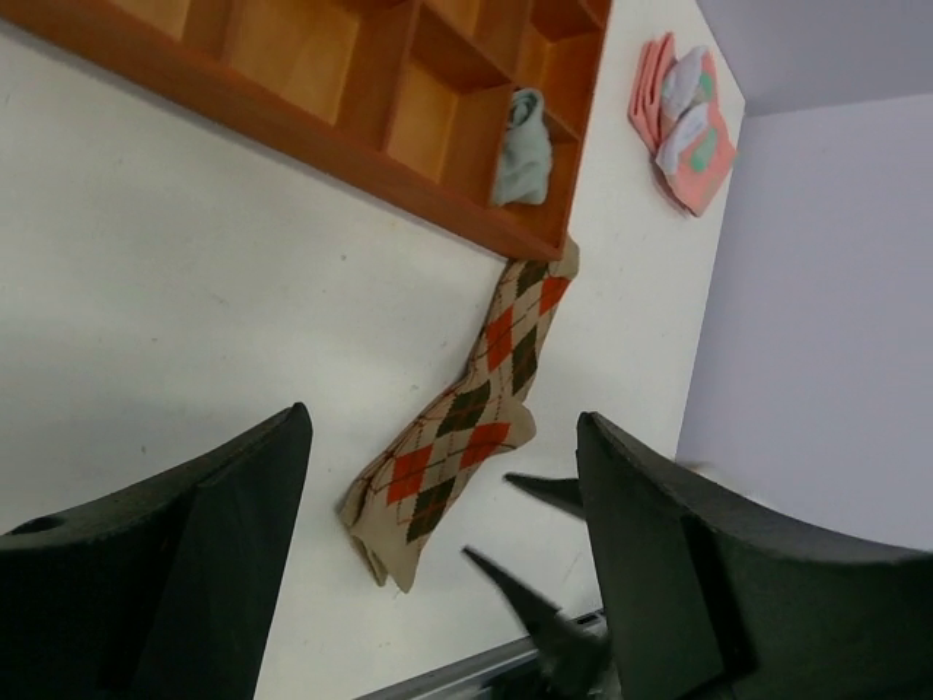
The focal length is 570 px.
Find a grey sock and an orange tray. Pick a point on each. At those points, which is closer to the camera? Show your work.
Grey sock: at (524, 146), depth ≈ 35.2 cm
Orange tray: at (264, 123), depth ≈ 25.5 cm
Compare the depths: 25.5 < 35.2
Closer: orange tray
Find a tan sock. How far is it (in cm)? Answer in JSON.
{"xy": [467, 423], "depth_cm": 40.9}
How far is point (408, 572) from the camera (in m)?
0.389
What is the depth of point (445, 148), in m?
0.372
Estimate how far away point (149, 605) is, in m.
0.076
